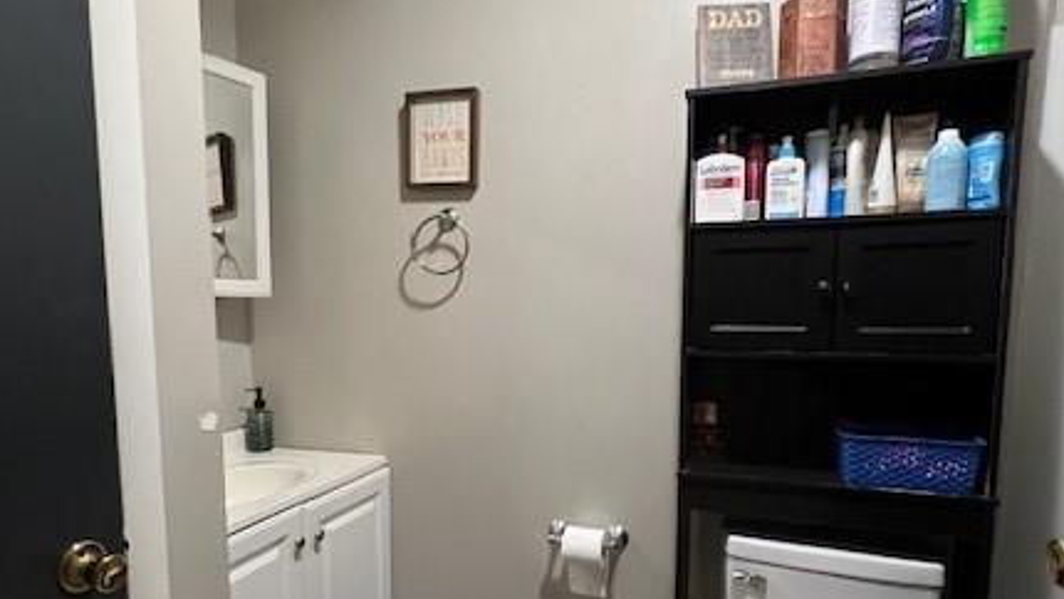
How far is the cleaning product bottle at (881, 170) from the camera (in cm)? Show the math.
Opposite edges: (885, 114), (885, 213)
Actual size ≈ 20.1 cm
Size in the image = 213 - 114 = 99 px
Focal length ≈ 650 px
Distance = focal length * actual size / size in the image = 650 * 20.1 / 99 = 132.0 cm
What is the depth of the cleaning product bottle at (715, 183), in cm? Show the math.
Opposite edges: (720, 134), (718, 223)
Actual size ≈ 19.2 cm
Size in the image = sqrt((720 - 718)^2 + (223 - 134)^2) = 89 px
Distance = focal length * actual size / size in the image = 650 * 19.2 / 89 = 140.2 cm
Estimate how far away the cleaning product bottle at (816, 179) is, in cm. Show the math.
Opposite edges: (817, 129), (817, 219)
Actual size ≈ 18.9 cm
Size in the image = 219 - 129 = 90 px
Distance = focal length * actual size / size in the image = 650 * 18.9 / 90 = 136.5 cm
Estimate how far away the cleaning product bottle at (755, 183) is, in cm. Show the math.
Opposite edges: (755, 136), (755, 221)
Actual size ≈ 18.3 cm
Size in the image = 221 - 136 = 85 px
Distance = focal length * actual size / size in the image = 650 * 18.3 / 85 = 139.9 cm
